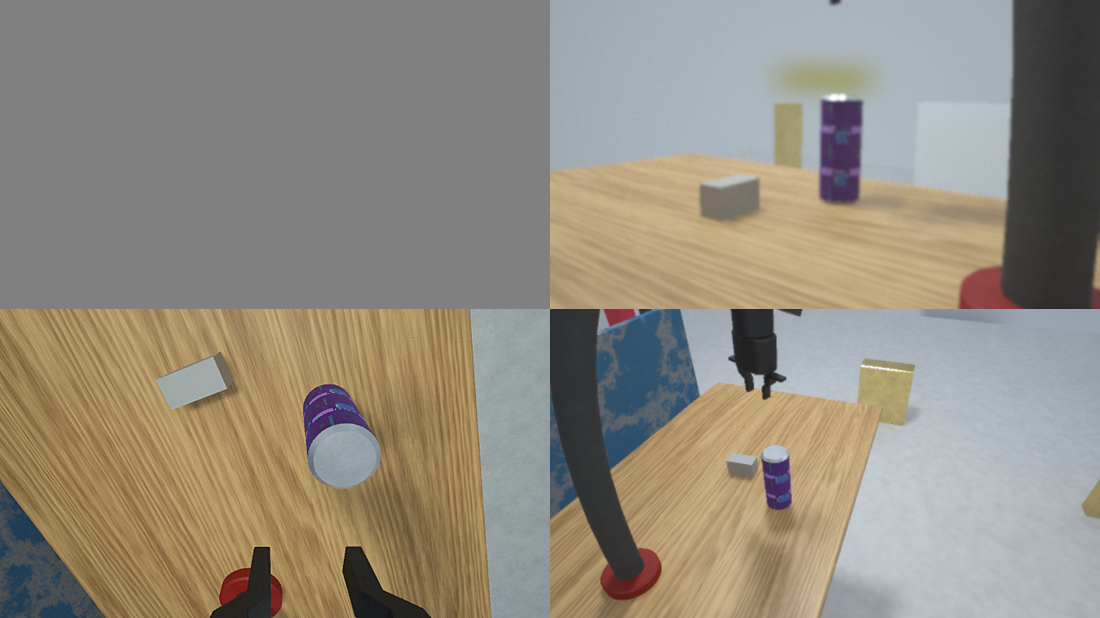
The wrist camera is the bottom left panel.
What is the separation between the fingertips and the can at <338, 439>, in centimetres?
11.3
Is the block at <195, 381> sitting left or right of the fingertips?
left
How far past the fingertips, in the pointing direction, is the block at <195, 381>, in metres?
0.214
